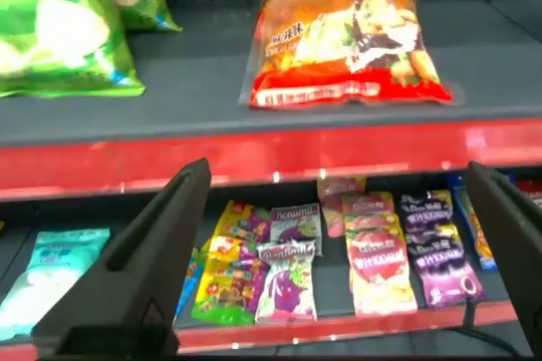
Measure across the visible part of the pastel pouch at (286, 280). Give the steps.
Actual size ≈ 14.1 cm
Endpoints: (286, 243), (286, 322)
Size in the image = 322 − 243 = 79 px
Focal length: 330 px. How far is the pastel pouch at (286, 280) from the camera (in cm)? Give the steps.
Depth = focal length × actual size / size in the image = 330 × 14.1 / 79 = 58.9 cm
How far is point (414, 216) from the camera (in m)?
0.708
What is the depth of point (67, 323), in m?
0.064
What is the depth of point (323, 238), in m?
0.684
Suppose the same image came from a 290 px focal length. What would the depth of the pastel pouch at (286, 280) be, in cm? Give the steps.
Depth = focal length × actual size / size in the image = 290 × 14.1 / 79 = 51.8 cm
